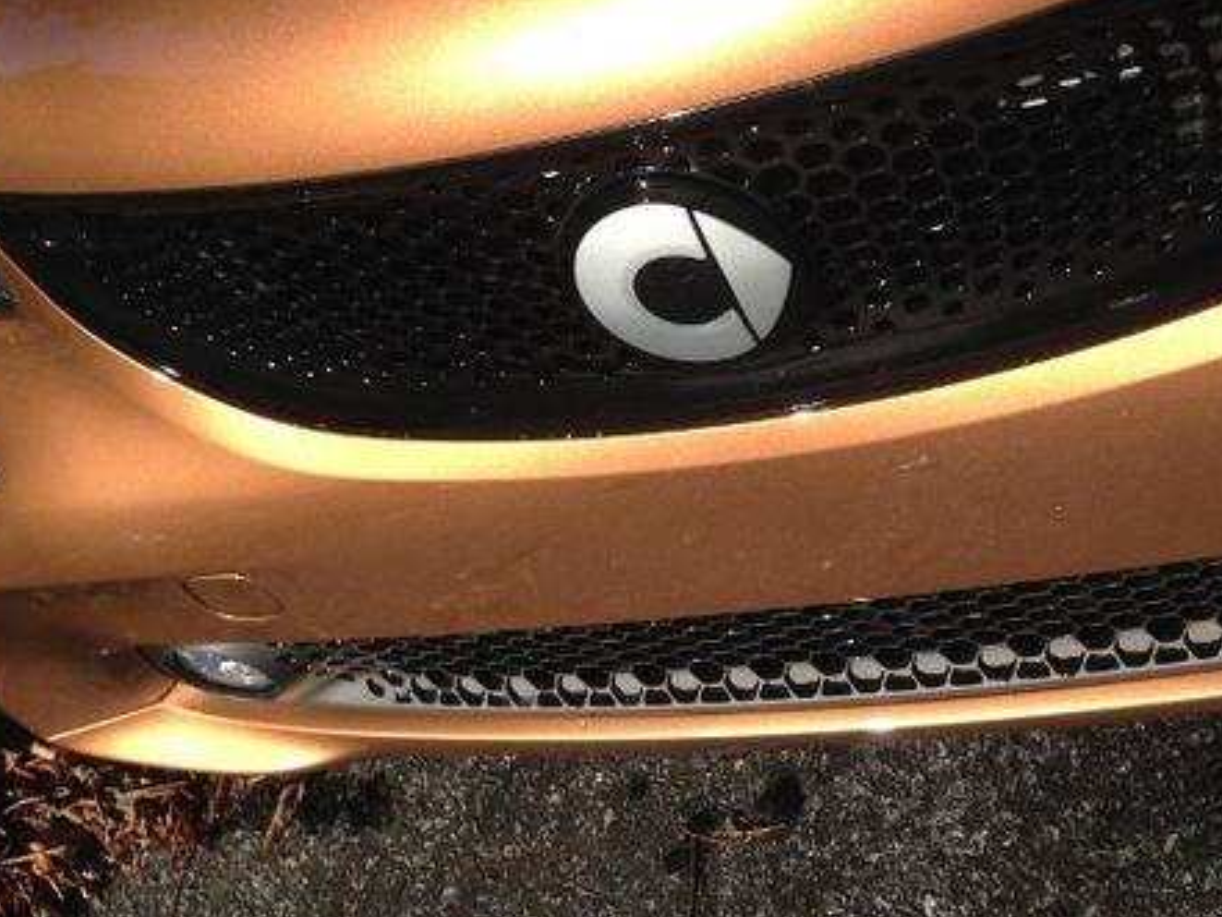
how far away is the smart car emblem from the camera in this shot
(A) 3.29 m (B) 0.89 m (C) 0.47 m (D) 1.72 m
D
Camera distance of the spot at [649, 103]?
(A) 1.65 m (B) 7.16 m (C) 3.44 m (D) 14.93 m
A
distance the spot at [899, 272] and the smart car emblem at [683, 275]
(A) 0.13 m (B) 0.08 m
A
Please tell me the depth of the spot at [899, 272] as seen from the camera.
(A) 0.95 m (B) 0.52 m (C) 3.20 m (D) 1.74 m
D
